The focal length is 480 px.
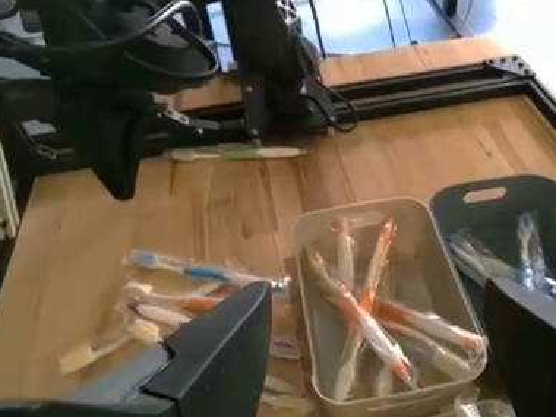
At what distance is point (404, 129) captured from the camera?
2.181ft

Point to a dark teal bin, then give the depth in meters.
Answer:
(526, 199), 0.469 meters

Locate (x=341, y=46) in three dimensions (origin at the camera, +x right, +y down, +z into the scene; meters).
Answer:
(0.331, -0.832, 2.408)

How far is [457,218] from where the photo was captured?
484mm

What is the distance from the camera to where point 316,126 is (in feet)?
2.21

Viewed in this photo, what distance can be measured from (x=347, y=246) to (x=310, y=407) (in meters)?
0.15

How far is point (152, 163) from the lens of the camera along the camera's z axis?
68.2cm

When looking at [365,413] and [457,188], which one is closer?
[365,413]

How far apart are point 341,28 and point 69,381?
241.8cm

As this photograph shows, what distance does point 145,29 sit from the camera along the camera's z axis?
0.31m

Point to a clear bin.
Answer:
(367, 303)

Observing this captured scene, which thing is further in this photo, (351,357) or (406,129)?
(406,129)

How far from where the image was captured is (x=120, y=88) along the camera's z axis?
330 mm

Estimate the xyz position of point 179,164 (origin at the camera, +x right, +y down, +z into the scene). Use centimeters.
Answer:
(-13.2, -6.0, 67.3)

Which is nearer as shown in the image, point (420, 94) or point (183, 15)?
point (183, 15)

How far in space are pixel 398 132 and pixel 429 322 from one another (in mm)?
350

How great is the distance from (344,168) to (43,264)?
0.38 m

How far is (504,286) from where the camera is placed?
9.4cm

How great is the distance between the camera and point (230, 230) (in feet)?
1.90
